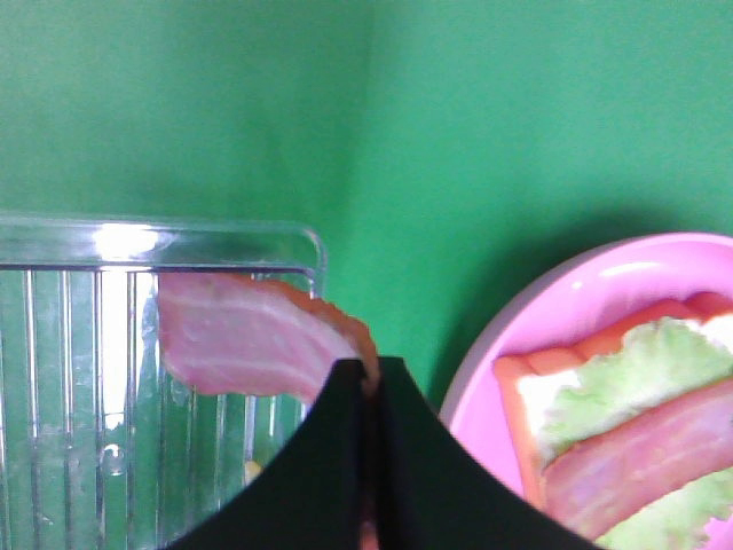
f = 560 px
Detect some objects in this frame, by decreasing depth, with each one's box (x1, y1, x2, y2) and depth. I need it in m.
green lettuce leaf: [596, 469, 733, 550], 0.263 m
pink plate: [440, 233, 733, 550], 0.249 m
green lettuce leaf: [537, 317, 733, 459], 0.244 m
bread slice: [494, 292, 733, 510], 0.233 m
clear plastic tray: [0, 217, 325, 550], 0.215 m

